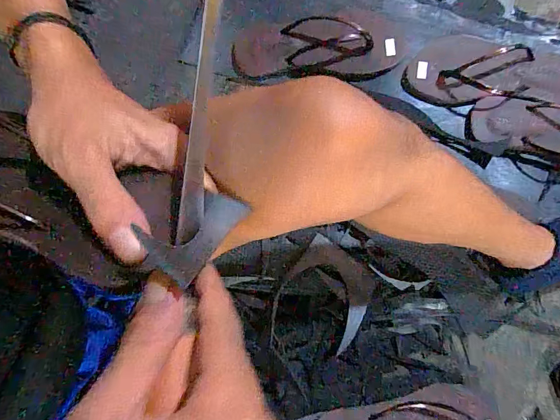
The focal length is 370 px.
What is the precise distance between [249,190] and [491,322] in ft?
1.40

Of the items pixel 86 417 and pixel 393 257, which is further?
pixel 393 257

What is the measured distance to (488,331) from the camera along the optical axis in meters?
0.47

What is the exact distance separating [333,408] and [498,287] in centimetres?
27.3

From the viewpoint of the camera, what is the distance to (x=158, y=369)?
15.1cm

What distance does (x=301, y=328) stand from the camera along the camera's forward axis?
0.46m

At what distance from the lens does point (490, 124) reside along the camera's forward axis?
0.50 meters

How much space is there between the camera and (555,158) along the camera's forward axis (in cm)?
48.7

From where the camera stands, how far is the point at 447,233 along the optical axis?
32.2cm

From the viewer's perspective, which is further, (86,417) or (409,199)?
(409,199)

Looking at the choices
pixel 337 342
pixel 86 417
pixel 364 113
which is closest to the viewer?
pixel 86 417

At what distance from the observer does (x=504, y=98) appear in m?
0.49

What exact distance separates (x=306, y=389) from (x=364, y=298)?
5.22 inches

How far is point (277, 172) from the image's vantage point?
0.683 ft

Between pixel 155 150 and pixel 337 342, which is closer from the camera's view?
pixel 155 150

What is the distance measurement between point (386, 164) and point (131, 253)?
0.493 feet

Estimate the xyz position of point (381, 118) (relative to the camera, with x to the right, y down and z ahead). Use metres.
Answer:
(0.058, -0.053, 0.206)

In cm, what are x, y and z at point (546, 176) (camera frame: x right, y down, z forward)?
(37.5, -4.7, 49.4)

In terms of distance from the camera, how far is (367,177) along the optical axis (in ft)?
0.71

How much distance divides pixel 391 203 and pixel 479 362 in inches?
13.62

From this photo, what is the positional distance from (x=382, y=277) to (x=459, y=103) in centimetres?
27.3

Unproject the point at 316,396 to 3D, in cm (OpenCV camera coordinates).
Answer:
(4.2, 21.2, 41.3)

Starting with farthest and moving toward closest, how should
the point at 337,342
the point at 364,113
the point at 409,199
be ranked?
1. the point at 337,342
2. the point at 409,199
3. the point at 364,113
